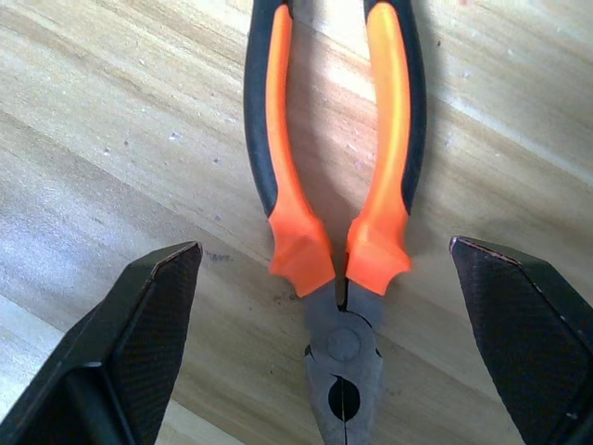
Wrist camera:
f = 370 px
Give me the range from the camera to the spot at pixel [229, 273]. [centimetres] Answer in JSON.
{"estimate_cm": 12.1}
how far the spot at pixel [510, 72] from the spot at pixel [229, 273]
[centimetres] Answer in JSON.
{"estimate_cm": 11.0}
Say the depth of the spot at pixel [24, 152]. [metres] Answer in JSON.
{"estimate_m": 0.124}
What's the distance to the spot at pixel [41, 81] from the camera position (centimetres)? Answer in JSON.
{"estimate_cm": 12.3}
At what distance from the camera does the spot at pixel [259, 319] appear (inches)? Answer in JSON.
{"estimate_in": 4.7}
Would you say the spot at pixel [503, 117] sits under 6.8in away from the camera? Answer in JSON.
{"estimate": true}
